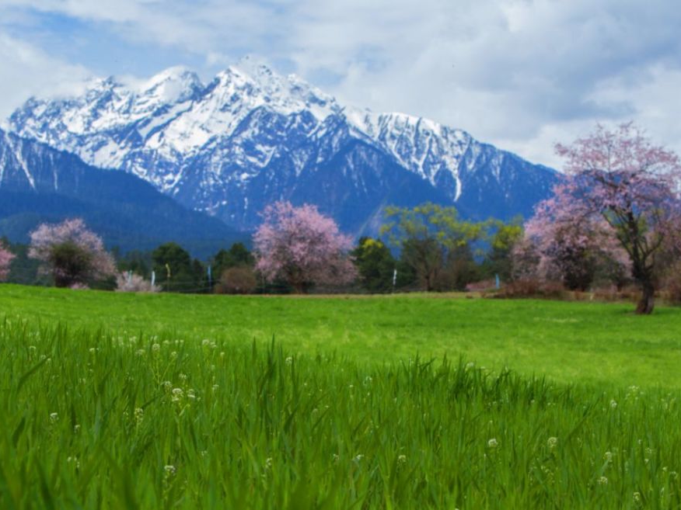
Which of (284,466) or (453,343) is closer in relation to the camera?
(284,466)

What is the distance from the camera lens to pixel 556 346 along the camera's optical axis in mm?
23977

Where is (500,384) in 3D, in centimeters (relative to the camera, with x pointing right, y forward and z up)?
(123, 526, -100)

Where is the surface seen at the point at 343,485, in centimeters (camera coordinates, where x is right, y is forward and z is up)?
(1, 211, -71)

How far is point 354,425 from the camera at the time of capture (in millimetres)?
3109

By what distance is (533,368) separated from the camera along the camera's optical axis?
16282 mm

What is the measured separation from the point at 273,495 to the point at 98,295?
3872 centimetres

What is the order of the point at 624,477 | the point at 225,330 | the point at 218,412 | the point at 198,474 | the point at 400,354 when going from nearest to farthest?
the point at 198,474, the point at 624,477, the point at 218,412, the point at 400,354, the point at 225,330

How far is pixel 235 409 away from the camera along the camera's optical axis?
10.1 ft

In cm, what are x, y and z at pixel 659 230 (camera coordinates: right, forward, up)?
(1715, 3658, 129)

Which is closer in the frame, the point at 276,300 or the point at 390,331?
the point at 390,331

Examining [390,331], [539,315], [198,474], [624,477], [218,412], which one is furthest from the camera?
[539,315]

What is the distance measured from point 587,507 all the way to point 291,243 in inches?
2753

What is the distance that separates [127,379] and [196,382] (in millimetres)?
371

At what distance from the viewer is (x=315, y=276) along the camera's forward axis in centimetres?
7167

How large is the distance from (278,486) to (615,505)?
1.10m

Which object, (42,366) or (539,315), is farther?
(539,315)

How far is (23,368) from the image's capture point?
3.81 m

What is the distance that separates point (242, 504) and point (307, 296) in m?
49.6

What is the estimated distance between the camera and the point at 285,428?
296 centimetres

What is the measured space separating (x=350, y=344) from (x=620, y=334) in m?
13.3

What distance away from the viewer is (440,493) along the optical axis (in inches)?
85.0

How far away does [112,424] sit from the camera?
2.66 m
